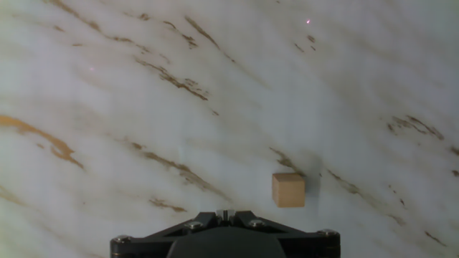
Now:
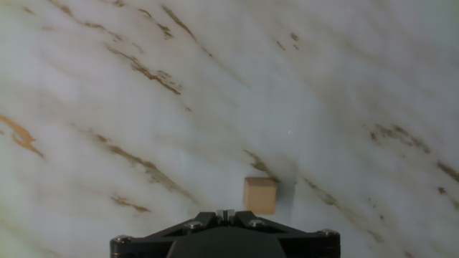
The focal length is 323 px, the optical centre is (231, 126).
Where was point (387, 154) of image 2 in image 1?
[404, 143]
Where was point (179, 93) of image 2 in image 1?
[206, 99]
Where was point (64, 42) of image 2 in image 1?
[95, 57]
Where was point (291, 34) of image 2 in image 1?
[308, 36]
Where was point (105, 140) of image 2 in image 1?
[140, 147]
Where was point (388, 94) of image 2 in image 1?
[402, 86]
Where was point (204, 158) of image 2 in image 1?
[233, 158]
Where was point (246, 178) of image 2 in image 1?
[274, 174]
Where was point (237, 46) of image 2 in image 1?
[258, 50]
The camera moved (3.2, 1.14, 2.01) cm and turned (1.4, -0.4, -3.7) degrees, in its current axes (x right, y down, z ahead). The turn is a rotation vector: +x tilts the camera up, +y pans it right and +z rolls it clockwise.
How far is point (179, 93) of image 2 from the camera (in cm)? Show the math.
Same point in image 1: (206, 99)
Lens distortion: small
Without the rotation = (206, 99) rotated by (-1.4, 0.4, 3.7) degrees = (210, 105)
Disparity in x = 210 - 179 = 31 px
Pixels from centre = 210 - 231 = -21 px
Depth = (focal length × move right - pixels from centre × move ahead) / disparity = (323 × 3.2 - (-21) × 2.01) / 31 = (1033.6 - (-42.21)) / 31 = 1075.81 / 31 = 34.7 cm
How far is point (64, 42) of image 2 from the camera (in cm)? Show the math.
Same point in image 1: (95, 57)
Lens distortion: small
Without the rotation = (95, 57) rotated by (-1.4, 0.4, 3.7) degrees = (103, 57)
Disparity in x = 103 - 64 = 39 px
Pixels from centre = 103 - 231 = -128 px
Depth = (focal length × move right - pixels from centre × move ahead) / disparity = (323 × 3.2 - (-128) × 2.01) / 39 = (1033.6 - (-257.28)) / 39 = 1290.88 / 39 = 33.1 cm
